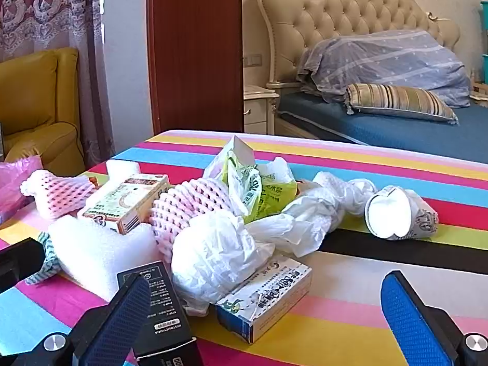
Would you mind estimating how wide the blue-white carton is? A rough figure will do.
About 4 centimeters
For this image, determine the depth of the black box. A rough figure will do.
About 18 centimeters
how far away is the paper cup located at column 399, row 214 from the blue-white carton located at column 263, row 301
A rough figure will do.
About 15 centimeters
